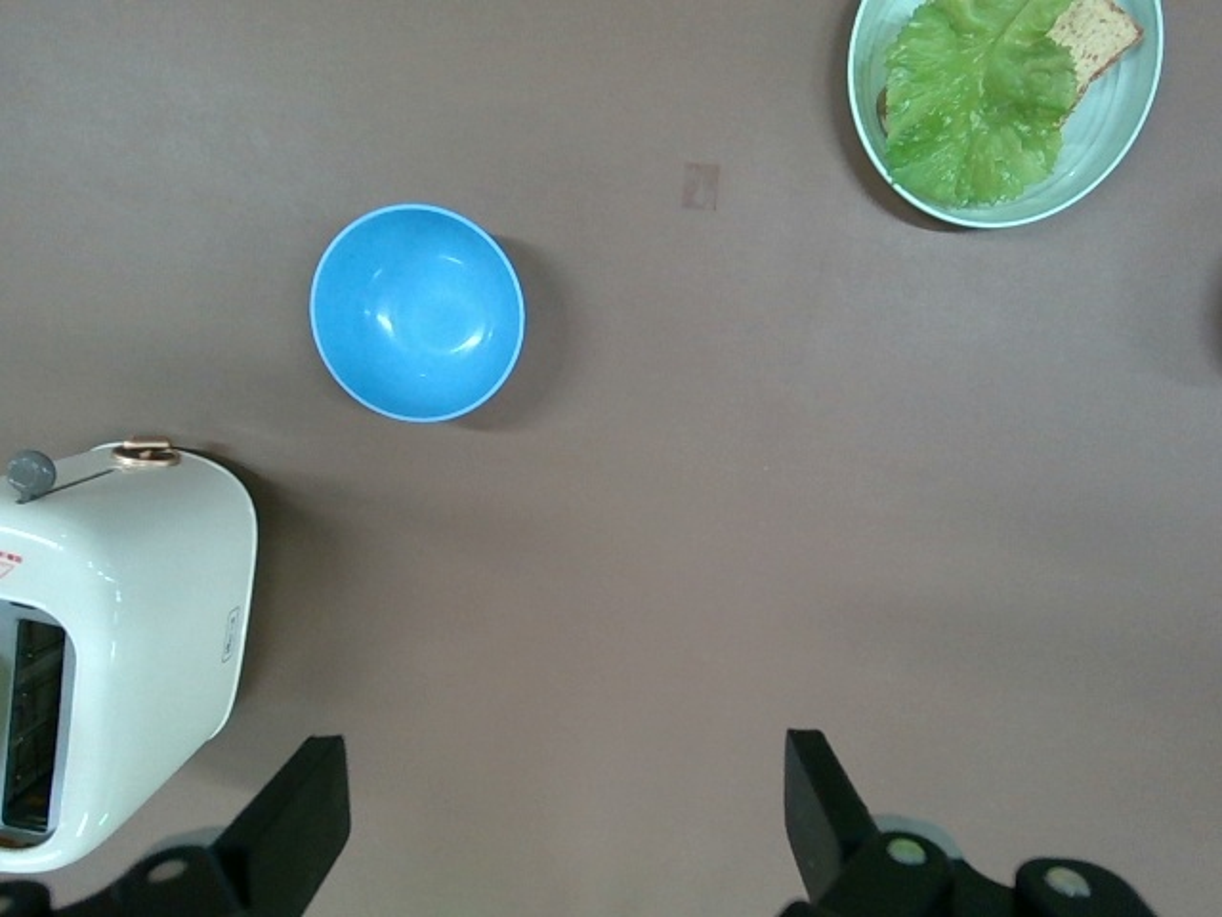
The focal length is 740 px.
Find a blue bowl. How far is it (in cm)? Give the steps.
Pixel: (417, 314)
Opposite edges: (418, 205), (418, 421)
Size in the image = 421 − 205 = 216 px
Real size ≈ 13.6 cm
Depth = focal length × real size / size in the image = 740 × 13.6 / 216 = 46.6 cm
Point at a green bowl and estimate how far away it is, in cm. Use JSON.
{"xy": [1104, 123], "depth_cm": 48.4}
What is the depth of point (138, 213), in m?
0.502
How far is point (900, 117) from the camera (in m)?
0.465
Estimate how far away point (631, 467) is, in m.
0.541
